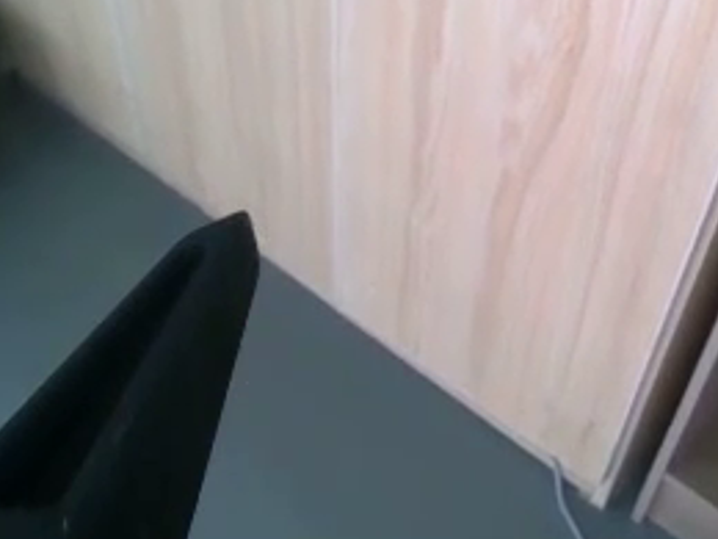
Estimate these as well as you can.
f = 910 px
Q: What distance is pixel (520, 147) from the camera at?
A: 81.9 cm.
Q: How much more depth does pixel (434, 498) have than the cabinet doors located at (542, 67)?
A: 32.1 cm.
Q: The cabinet doors located at (542, 67) and pixel (374, 460): distance?
A: 54.8 cm.
Q: How far is pixel (473, 252) from where the picture was taken?
A: 94.1 cm.
Q: camera to pixel (683, 109) distance pls
A: 68.0 cm.
Q: Give the depth of pixel (374, 460) relative to the camera.
A: 110.7 cm.
Q: Need depth of pixel (517, 189) from the camera.
A: 85.0 cm.
Q: Quick one: depth of pixel (360, 266)?
A: 110.4 cm.
